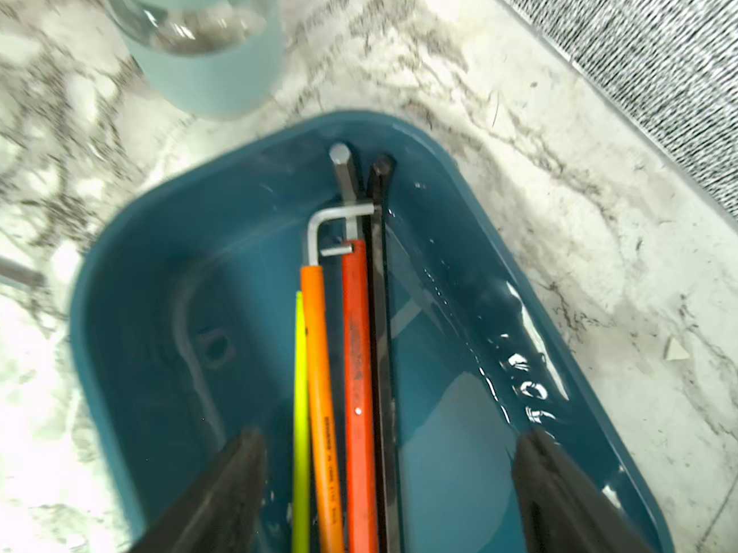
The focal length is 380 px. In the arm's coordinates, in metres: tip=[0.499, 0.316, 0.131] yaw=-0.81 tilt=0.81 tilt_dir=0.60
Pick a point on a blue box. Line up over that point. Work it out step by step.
Blue box: at (136, 273)
Going straight down, the gripper lands at: (358, 421)
Gap right in the image ≈ -0.103 m
Gap up in the image ≈ 0.058 m
Image right, in the arm's axes = (cos(yaw), sin(yaw)) = (cos(-0.81), sin(-0.81)) = (0.689, -0.724)
Image up, in the arm's axes = (-sin(yaw), cos(yaw)) = (0.724, 0.689)
Move = gap right × image right + gap up × image up = -0.103 × (0.689, -0.724) + 0.058 × (0.724, 0.689) = (-0.029, 0.115) m
Target = tip + move = (0.499, 0.316) + (-0.029, 0.115) = (0.470, 0.431) m
Length of the move = √((-0.029)² + 0.115²) = 0.119 m
Lined up before moving (within 0.02 m)? 0.119 ≥ 0.02, so no
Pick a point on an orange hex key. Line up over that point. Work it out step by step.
Orange hex key: at (323, 409)
Going straight down, the gripper lands at: (358, 421)
Gap right in the image ≈ -0.018 m
Gap up in the image ≈ 0.005 m
Image right, in the arm's axes = (cos(yaw), sin(yaw)) = (cos(-0.81), sin(-0.81)) = (0.689, -0.724)
Image up, in the arm's axes = (-sin(yaw), cos(yaw)) = (0.724, 0.689)
Move = gap right × image right + gap up × image up = -0.018 × (0.689, -0.724) + 0.005 × (0.724, 0.689) = (-0.009, 0.016) m
Target = tip + move = (0.499, 0.316) + (-0.009, 0.016) = (0.490, 0.332) m
Length of the move = √((-0.009)² + 0.016²) = 0.018 m
Lined up before moving (within 0.02 m)? 0.018 < 0.02, so yes
